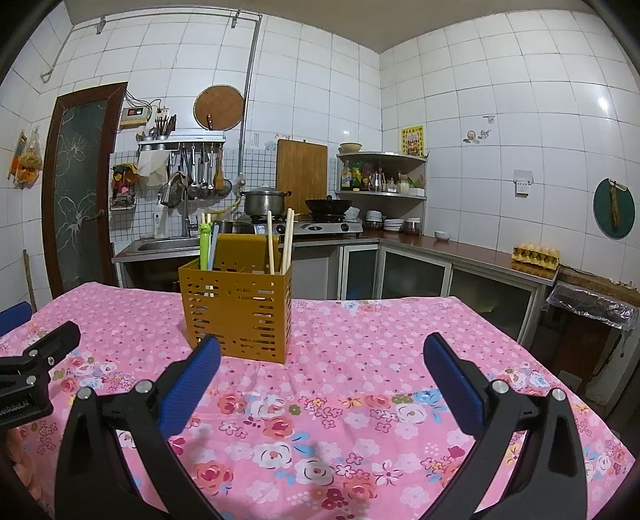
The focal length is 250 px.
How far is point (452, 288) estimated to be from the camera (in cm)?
115.5

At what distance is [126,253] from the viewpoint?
88.2 centimetres

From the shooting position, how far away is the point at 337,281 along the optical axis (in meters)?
1.47

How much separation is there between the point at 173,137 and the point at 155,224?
562 millimetres

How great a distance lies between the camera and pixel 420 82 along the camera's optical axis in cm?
160.8

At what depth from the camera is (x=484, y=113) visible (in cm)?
122.6

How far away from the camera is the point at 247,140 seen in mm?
1519

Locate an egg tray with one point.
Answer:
[536, 254]

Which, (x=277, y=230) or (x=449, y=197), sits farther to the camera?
(x=449, y=197)

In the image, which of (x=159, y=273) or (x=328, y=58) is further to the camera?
(x=328, y=58)

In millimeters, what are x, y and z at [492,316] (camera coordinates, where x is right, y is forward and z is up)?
(842, 976, -262)

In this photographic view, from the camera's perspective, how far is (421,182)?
71.30 inches

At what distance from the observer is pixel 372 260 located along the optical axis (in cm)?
156.9

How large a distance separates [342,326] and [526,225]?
1499 mm

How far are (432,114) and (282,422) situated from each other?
2.19 metres

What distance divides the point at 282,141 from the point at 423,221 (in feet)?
4.16

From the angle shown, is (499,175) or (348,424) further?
(499,175)

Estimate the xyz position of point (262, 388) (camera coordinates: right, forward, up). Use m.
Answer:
(-0.070, 0.265, -0.151)
